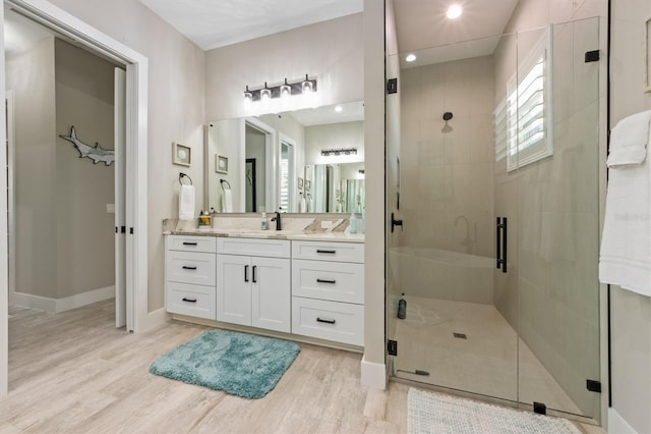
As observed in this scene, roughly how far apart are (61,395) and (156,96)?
2344 millimetres

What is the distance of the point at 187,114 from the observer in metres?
2.89

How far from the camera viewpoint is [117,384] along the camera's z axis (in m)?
1.66

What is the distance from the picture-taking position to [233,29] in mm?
2764

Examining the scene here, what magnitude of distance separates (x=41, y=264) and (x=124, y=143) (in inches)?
70.0

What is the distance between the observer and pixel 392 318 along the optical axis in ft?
5.72

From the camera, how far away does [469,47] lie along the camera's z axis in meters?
1.77

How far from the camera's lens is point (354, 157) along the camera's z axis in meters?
2.54

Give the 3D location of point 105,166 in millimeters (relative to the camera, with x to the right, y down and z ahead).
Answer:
(-2692, -615, 3377)

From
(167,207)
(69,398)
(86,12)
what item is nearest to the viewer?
(69,398)

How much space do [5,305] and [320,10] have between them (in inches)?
122

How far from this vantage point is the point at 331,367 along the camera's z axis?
6.12 feet

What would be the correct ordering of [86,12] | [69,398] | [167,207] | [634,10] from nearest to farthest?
[634,10]
[69,398]
[86,12]
[167,207]

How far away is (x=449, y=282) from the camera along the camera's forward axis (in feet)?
6.00

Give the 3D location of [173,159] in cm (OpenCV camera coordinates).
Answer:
(-150, -57, 273)

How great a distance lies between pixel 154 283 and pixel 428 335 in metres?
2.39

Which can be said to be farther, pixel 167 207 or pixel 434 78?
pixel 167 207

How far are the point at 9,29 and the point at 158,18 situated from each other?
1550mm

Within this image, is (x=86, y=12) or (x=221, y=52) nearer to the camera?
(x=86, y=12)

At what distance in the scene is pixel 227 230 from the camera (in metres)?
2.95

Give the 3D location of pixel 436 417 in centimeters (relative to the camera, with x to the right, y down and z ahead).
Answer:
(56, 100, 139)

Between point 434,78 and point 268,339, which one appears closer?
point 434,78

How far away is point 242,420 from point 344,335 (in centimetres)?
83
